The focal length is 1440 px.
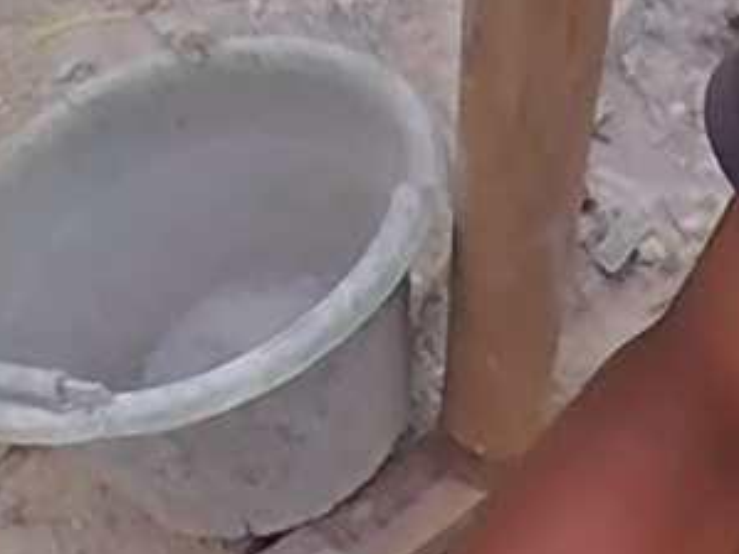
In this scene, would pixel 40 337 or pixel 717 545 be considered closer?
pixel 717 545

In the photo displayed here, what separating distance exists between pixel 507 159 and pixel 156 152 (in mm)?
256

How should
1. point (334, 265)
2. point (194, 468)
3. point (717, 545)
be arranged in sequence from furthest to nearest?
point (334, 265), point (194, 468), point (717, 545)

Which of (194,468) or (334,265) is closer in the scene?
(194,468)

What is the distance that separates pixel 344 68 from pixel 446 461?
24.9 cm

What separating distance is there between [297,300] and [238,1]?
0.460 metres

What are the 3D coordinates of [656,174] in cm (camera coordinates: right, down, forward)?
(21.4, -7.7, 111.7)

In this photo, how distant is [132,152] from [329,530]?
0.255 m

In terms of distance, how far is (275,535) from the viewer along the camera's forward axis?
0.861 metres

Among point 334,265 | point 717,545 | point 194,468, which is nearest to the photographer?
point 717,545

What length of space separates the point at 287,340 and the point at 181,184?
206 millimetres

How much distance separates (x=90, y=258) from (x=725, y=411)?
53.3cm

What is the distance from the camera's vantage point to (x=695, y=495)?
402mm

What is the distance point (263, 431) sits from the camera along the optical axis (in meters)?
0.763

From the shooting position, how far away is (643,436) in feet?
1.335

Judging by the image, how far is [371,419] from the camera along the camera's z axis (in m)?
0.832

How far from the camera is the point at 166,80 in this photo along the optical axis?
32.66 inches

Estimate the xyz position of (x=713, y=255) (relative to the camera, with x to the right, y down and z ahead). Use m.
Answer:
(0.094, -0.006, 0.410)

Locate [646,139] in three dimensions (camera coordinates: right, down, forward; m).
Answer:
(0.213, -0.107, 1.154)

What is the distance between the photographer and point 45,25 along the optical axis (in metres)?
1.315

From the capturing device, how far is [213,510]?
2.721 ft

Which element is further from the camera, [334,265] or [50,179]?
[334,265]

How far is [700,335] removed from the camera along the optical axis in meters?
0.408
